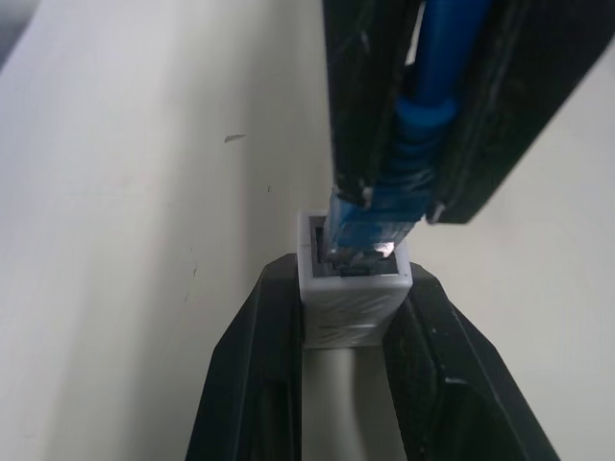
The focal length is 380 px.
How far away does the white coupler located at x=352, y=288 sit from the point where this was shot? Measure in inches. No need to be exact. Approx. 3 in
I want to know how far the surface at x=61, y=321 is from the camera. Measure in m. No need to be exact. Approx. 0.10 m
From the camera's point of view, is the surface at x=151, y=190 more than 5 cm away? Yes
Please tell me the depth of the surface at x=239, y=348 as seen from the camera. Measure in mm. Approx. 63 mm
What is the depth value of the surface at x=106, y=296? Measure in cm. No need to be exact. Approx. 10 cm
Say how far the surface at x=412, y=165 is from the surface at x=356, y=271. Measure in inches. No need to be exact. Approx. 1 in
